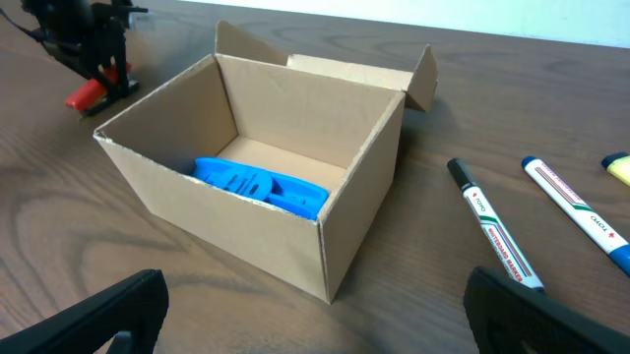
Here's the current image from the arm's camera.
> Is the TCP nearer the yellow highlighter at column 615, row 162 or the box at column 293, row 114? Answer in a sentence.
It's the box that's closer.
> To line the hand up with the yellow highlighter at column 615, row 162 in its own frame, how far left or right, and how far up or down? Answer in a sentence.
Move 26.9 cm right and 3.5 cm down.
